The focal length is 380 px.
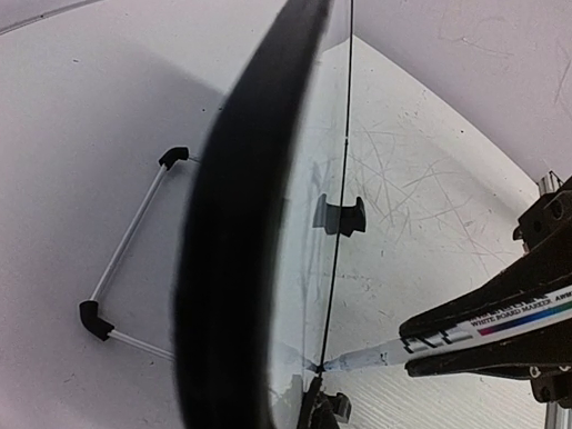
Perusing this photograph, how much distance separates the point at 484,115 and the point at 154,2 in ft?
1.96

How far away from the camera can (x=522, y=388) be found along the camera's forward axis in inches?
11.89

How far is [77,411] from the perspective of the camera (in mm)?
167

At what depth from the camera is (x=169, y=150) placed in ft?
0.97

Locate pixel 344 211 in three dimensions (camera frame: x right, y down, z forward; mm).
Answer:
(51, -2, 328)

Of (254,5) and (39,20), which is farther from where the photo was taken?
(254,5)

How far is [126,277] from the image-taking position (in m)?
0.23

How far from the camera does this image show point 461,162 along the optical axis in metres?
0.50

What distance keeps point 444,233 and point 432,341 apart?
29.0cm

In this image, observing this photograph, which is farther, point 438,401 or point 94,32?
point 94,32

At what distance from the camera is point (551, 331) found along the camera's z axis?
108 millimetres

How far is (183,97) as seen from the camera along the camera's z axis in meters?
0.35

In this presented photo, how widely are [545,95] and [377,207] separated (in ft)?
1.53

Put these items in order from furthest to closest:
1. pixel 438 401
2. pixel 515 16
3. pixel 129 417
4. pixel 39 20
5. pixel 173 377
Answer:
1. pixel 515 16
2. pixel 39 20
3. pixel 438 401
4. pixel 173 377
5. pixel 129 417

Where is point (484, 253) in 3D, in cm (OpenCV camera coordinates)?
(23.2, 4.6, 39.9)

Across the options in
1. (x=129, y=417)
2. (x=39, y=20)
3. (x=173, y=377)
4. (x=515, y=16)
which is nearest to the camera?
(x=129, y=417)

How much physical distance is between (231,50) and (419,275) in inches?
13.34

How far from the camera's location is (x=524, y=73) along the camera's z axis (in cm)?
54.7

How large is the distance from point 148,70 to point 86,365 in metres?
0.29

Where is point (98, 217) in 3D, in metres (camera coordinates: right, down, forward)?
(-0.131, 0.002, 0.242)

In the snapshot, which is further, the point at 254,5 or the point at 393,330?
the point at 254,5

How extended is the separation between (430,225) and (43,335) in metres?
0.36

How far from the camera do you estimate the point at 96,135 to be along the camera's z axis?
0.28m
